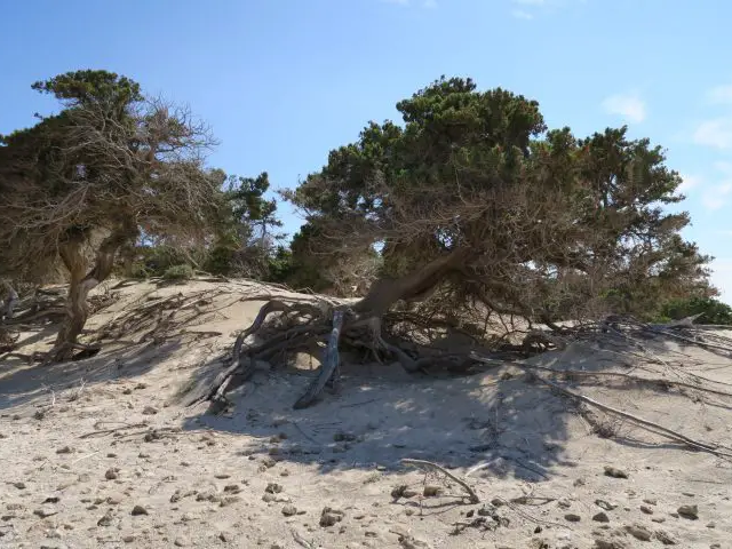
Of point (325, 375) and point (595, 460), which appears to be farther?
point (325, 375)

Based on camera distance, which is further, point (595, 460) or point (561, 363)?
point (561, 363)

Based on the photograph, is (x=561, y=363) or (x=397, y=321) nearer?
(x=561, y=363)

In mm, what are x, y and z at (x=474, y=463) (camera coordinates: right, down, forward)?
(892, 1563, 5469)

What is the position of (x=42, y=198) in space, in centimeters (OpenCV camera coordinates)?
(-498, -117, 1016)

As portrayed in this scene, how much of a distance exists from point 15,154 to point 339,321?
19.8 feet

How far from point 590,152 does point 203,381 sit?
19.7ft

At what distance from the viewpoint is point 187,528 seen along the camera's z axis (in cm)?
423

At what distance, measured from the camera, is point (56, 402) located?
8123 millimetres

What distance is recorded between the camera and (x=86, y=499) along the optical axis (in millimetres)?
4760

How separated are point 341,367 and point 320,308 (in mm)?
1006

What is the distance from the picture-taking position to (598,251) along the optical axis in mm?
9333

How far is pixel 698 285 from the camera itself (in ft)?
32.7

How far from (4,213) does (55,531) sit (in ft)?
26.1

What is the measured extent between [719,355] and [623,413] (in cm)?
274

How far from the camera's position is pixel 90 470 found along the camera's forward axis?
5.42 meters

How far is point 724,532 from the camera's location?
160 inches

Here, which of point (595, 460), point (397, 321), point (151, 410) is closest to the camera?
point (595, 460)

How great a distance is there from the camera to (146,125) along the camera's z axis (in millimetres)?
10688

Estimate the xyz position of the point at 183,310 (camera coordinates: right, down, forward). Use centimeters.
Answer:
(-338, 67, 1224)

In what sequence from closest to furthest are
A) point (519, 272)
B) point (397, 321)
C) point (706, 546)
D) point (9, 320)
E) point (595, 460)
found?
point (706, 546) < point (595, 460) < point (519, 272) < point (397, 321) < point (9, 320)

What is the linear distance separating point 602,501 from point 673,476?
0.97 m

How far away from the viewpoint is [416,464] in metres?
5.24
